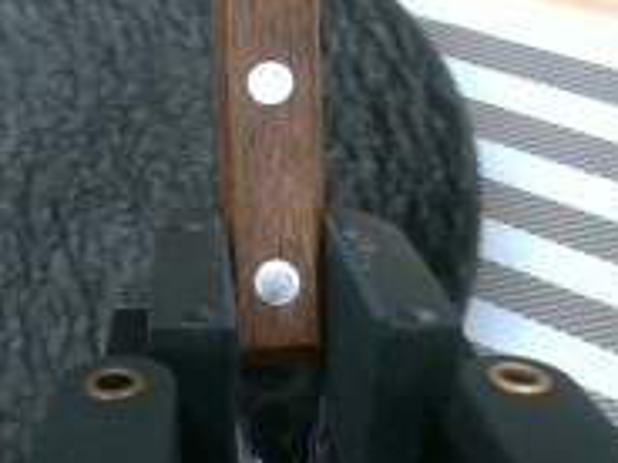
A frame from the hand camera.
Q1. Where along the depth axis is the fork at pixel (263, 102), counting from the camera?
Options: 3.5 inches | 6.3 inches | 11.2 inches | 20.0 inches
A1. 3.5 inches

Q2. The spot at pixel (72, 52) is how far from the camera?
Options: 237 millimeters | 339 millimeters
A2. 237 millimeters

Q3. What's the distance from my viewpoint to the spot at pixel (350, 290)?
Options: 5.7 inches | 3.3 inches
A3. 3.3 inches

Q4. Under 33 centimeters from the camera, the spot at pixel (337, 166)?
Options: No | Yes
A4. Yes

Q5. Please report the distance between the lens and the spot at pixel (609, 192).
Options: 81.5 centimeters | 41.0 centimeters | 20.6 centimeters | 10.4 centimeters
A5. 20.6 centimeters

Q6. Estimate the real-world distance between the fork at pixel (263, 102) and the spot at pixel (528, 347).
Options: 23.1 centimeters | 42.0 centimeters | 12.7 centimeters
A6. 12.7 centimeters

